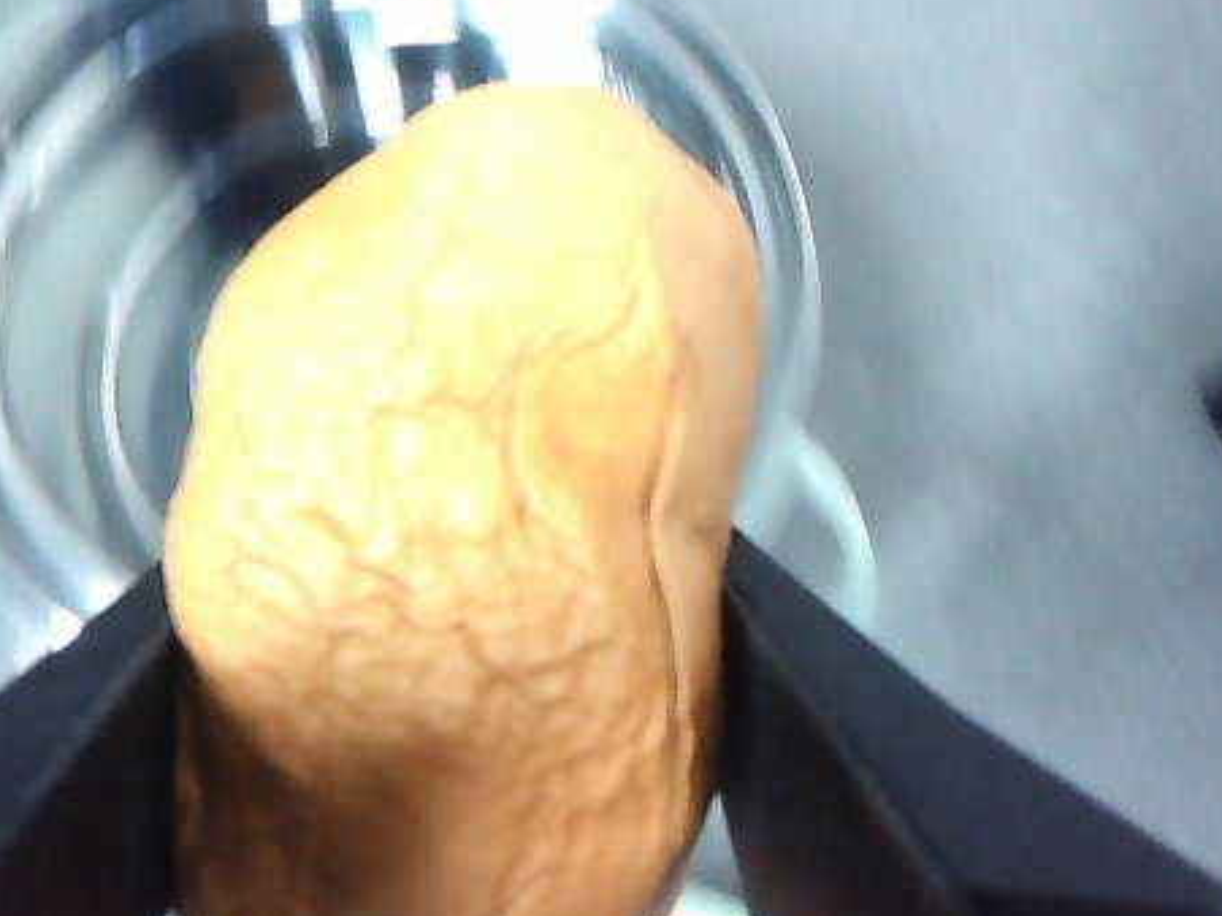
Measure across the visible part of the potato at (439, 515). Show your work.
True size ~ 4.3 cm
Edges: (180, 486), (724, 547)
Apparent size = sqrt((724 - 180)**2 + (547 - 486)**2) = 547 px
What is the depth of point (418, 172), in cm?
9.9
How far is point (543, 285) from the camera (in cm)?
9.2
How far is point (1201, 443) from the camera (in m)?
0.425
